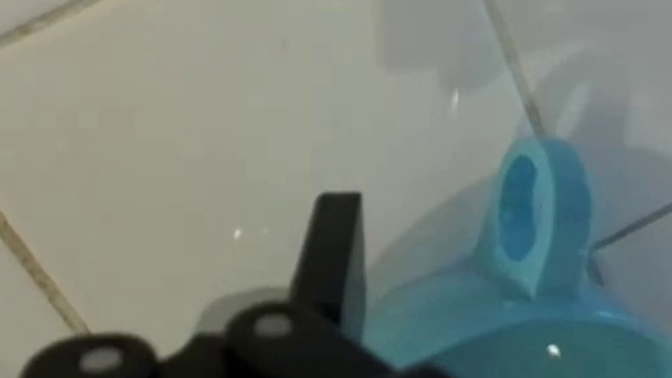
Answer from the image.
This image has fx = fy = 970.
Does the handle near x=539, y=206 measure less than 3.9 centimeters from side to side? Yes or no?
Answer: yes
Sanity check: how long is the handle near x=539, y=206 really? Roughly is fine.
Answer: Judging from the image, the handle near x=539, y=206 is about 4 centimeters long.
